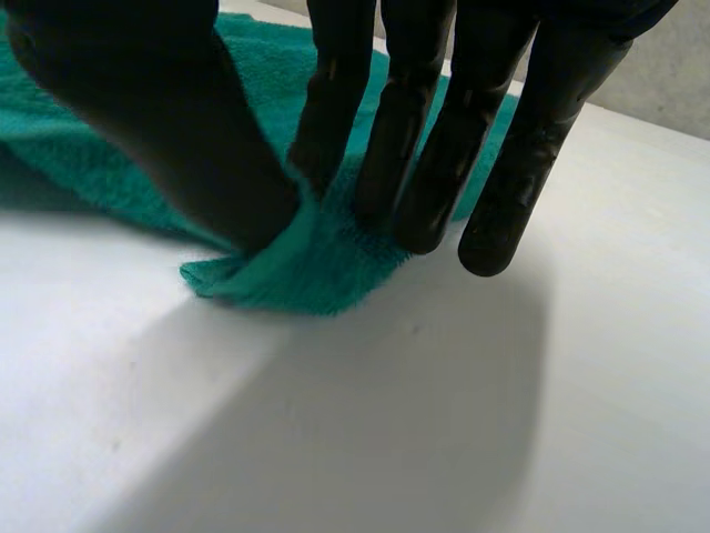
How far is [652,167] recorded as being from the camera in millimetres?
417

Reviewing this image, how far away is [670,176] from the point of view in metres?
0.407

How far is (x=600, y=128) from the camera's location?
48.0 cm

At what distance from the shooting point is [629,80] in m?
0.521

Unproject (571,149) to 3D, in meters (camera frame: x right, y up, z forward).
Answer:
(0.214, 0.110, 0.420)

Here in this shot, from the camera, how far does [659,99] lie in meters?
0.516

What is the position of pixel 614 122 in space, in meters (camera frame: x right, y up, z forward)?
(0.303, 0.161, 0.499)

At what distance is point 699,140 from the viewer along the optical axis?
49.8 cm

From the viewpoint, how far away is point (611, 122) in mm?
498

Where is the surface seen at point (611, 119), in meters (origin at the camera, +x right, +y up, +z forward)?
(0.306, 0.168, 0.508)

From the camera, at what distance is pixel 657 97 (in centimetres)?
51.6

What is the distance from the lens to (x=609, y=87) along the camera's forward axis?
0.532 meters
